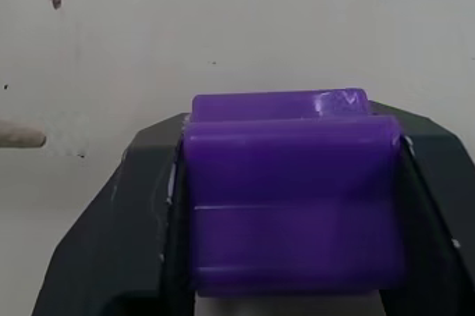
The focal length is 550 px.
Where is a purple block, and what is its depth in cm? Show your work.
Pixel: (289, 188)
Edge pixels: (290, 93), (297, 293)
Size in the image = √((297 - 290)² + (293 - 93)²) = 200 px
Real size ≈ 3.0 cm
Depth = focal length · real size / size in the image = 550 · 3.0 / 200 = 8.2 cm
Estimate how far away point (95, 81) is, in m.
0.123
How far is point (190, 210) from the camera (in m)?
0.080
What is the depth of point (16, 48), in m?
0.132
